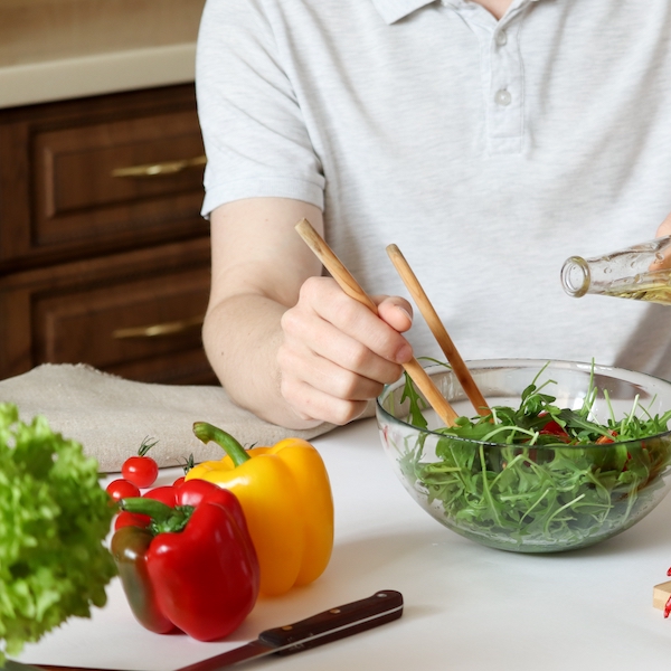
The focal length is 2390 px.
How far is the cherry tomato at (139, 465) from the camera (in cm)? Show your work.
Endpoints: (147, 436), (147, 488)
True size: about 3.7 cm
Size in pixels = 488 - 436 = 52 px
Depth = focal length * true size / size in pixels = 2390 * 3.7 / 52 = 170.1 cm
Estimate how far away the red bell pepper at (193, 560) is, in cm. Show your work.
Endpoints: (194, 480), (195, 639)
True size: about 9.7 cm
Size in pixels = sqrt((195 - 194)^2 + (639 - 480)^2) = 159 px
Depth = focal length * true size / size in pixels = 2390 * 9.7 / 159 = 145.8 cm
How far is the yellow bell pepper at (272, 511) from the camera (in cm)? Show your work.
Endpoints: (198, 421), (307, 584)
True size: about 12.7 cm
Size in pixels = sqrt((307 - 198)^2 + (584 - 421)^2) = 196 px
Depth = focal length * true size / size in pixels = 2390 * 12.7 / 196 = 154.9 cm
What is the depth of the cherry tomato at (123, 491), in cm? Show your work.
Endpoints: (107, 493), (137, 486)
True size: about 2.1 cm
Size in pixels = sqrt((137 - 107)^2 + (493 - 486)^2) = 31 px
Depth = focal length * true size / size in pixels = 2390 * 2.1 / 31 = 161.9 cm
